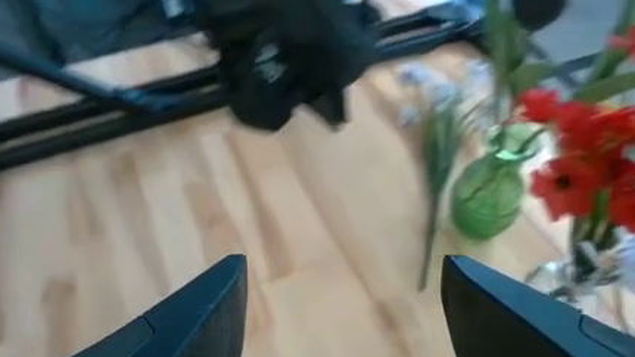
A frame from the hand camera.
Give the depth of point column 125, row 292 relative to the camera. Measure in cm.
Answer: 48.9 centimeters
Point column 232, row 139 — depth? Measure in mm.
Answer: 634 millimeters
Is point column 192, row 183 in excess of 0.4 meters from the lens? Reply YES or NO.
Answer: YES
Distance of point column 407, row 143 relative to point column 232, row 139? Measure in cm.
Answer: 23.0 centimeters
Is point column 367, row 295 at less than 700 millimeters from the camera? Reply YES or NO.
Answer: YES
